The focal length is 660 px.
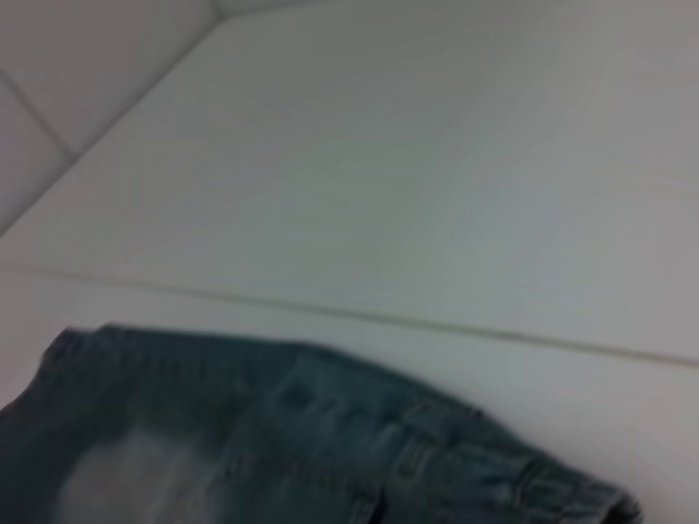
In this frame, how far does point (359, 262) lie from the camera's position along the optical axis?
534 mm

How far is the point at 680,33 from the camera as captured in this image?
582mm

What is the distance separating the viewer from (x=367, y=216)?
1.881 ft

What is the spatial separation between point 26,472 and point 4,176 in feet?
1.554

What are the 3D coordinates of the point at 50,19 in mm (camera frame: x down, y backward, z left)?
(-314, -857, 393)

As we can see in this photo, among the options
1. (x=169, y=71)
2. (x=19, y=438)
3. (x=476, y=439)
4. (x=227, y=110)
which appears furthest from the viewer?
(x=169, y=71)

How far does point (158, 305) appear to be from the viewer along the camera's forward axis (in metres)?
0.609

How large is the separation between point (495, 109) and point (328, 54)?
315 mm

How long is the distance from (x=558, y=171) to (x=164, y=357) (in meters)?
0.342

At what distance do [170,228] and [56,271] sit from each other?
147mm

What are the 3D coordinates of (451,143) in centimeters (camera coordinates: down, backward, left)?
(-10.9, -60.1, -8.6)

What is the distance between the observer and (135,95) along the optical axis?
0.983 meters

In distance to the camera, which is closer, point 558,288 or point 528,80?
point 558,288

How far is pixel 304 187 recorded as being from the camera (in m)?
0.648

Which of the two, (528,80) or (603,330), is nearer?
(603,330)

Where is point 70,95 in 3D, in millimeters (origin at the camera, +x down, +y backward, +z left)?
(-226, -898, 385)

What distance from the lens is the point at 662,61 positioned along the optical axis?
1.847ft

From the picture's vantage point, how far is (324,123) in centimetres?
72.2

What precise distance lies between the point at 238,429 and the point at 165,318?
0.184m

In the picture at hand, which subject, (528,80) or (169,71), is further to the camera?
(169,71)

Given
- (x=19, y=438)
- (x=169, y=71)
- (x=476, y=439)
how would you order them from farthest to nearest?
(x=169, y=71) > (x=19, y=438) > (x=476, y=439)

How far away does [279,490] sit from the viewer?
396 millimetres

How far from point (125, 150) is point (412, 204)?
1.639 ft
